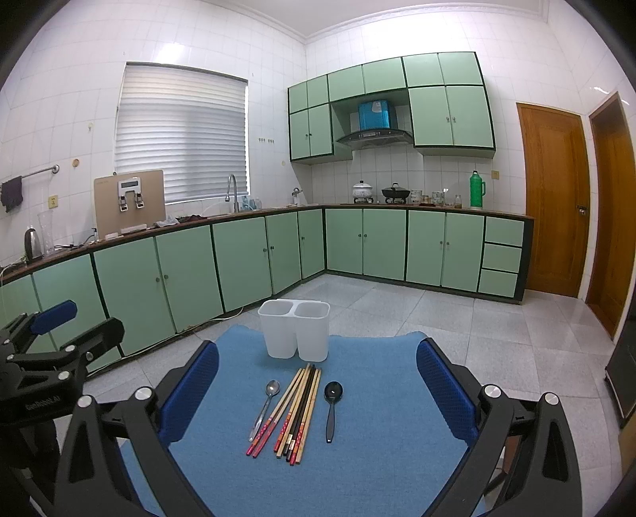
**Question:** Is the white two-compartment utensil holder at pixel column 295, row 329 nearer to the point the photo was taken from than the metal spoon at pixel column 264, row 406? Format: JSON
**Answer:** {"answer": false}

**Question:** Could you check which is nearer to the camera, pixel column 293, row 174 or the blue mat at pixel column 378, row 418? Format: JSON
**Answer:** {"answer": "blue mat at pixel column 378, row 418"}

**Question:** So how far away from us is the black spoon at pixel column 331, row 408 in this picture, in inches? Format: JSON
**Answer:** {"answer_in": 15.0}

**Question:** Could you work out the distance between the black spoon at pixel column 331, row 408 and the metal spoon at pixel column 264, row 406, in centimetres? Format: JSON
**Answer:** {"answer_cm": 12.2}

